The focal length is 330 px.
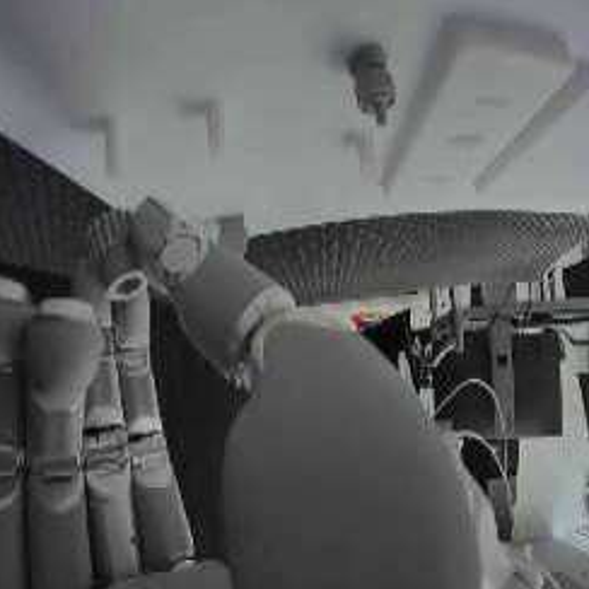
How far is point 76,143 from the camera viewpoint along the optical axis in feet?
0.363

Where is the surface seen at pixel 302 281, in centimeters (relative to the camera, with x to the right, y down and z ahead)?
(1.2, -1.5, 47.2)

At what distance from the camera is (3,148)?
0.098 m

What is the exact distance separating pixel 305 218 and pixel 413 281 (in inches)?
13.97

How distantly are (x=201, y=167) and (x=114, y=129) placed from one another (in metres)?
0.059

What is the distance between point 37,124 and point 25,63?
0.091 feet

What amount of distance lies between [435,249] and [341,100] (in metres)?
0.290

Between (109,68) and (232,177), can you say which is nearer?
(109,68)

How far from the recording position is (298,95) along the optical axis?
0.125 meters

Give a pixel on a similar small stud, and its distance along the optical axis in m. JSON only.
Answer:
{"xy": [372, 80], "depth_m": 0.106}

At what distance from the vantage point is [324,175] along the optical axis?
0.190 metres

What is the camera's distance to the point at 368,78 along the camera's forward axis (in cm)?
10.7

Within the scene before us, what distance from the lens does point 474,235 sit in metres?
0.328

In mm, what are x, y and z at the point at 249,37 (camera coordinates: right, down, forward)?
(-10, -66, 94)

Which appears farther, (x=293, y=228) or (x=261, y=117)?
(x=293, y=228)

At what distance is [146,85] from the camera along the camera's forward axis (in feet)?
0.327

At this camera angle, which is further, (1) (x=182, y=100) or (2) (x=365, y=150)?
(2) (x=365, y=150)

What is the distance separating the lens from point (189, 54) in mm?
94
